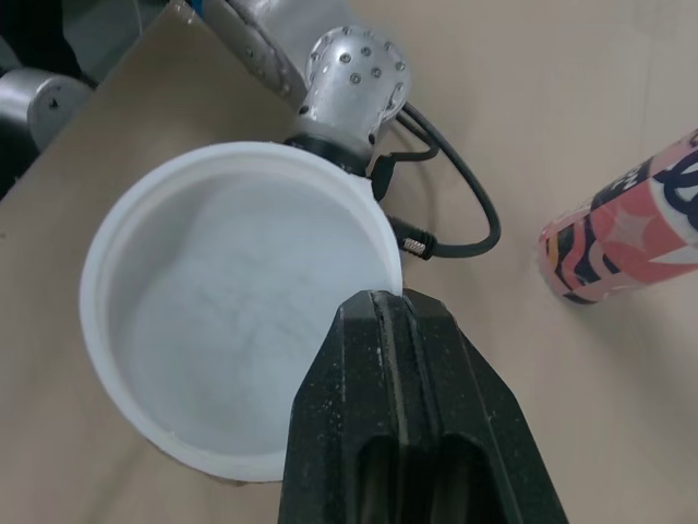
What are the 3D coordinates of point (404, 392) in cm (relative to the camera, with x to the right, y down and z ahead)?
(0.8, 1.8, 6.1)

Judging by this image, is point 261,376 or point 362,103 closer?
point 261,376

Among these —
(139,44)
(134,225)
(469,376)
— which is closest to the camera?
(469,376)

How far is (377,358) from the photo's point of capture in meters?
0.065

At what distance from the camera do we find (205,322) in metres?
0.107

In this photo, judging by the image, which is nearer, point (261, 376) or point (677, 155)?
point (261, 376)

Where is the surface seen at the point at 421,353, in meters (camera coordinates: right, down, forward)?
(0.011, 0.014, 0.067)

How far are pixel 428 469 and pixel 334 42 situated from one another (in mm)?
210

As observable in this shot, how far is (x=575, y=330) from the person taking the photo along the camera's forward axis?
29.7cm

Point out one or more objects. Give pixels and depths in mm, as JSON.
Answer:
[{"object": "lid", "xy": [229, 306], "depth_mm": 111}]

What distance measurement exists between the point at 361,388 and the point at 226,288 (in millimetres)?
63

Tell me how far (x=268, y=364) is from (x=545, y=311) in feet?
0.800

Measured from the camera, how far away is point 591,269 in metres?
0.265

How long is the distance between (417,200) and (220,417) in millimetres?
225

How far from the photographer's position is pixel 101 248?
91 millimetres

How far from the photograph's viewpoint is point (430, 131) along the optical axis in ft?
0.901

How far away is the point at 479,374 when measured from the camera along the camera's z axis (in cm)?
6.6

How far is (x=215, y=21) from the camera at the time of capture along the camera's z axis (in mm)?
228
